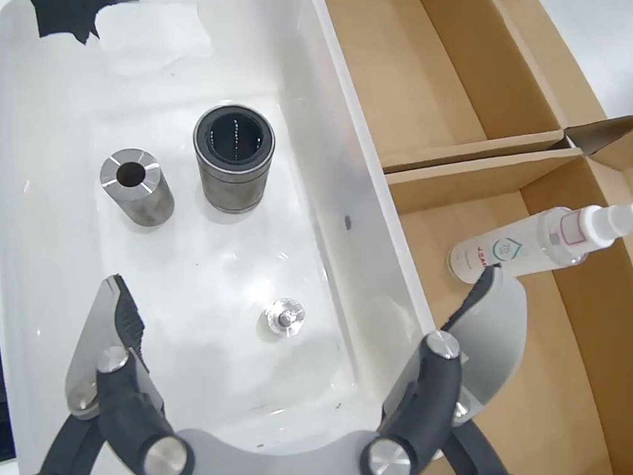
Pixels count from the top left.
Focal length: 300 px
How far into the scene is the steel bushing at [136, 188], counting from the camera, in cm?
19.0 cm
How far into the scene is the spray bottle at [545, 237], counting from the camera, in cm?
17.8 cm
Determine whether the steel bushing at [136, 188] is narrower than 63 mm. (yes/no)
yes
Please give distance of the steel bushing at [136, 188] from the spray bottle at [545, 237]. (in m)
0.262 m
